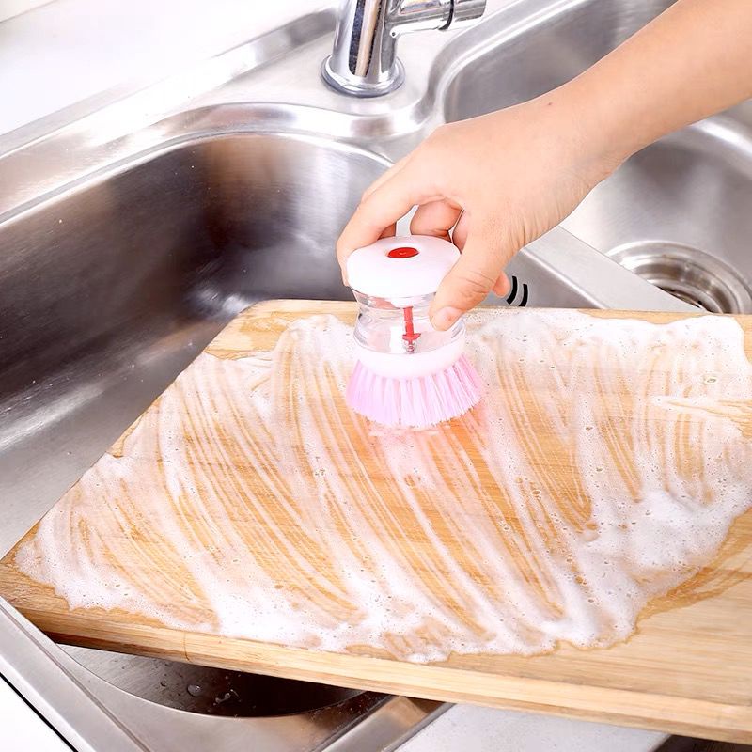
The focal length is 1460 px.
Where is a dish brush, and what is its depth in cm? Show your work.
Pixel: (407, 336)
Endpoints: (394, 239), (418, 427)
Span in pixels = √((418 - 394)² + (427 - 239)²) = 190 px
Physical span ≈ 9.4 cm
Distance = focal length × physical span / span in pixels = 1460 × 9.4 / 190 = 72.2 cm
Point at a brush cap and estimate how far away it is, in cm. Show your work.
Pixel: (401, 266)
Endpoints: (347, 275), (459, 257)
Span in pixels = √((459 - 347)² + (275 - 257)²) = 113 px
Physical span ≈ 5.4 cm
Distance = focal length × physical span / span in pixels = 1460 × 5.4 / 113 = 69.8 cm
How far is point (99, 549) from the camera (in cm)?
68.0
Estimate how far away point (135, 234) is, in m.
0.898
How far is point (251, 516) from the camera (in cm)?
68.9
